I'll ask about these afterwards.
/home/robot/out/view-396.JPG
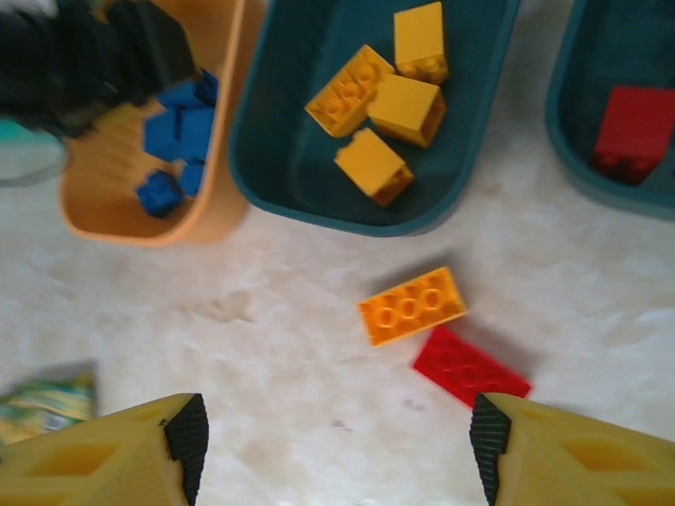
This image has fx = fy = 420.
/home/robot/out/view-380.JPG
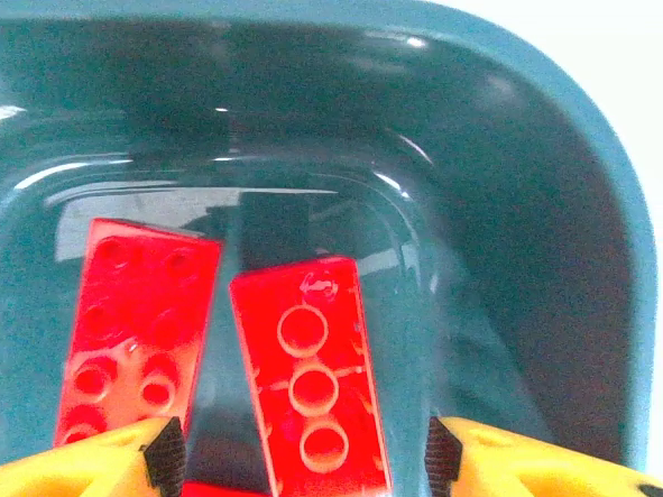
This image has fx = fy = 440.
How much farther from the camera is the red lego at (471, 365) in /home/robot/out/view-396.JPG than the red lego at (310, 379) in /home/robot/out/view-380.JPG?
131 millimetres
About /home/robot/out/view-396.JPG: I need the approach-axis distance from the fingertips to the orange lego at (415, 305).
158 millimetres
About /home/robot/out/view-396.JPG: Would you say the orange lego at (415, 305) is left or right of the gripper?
Right
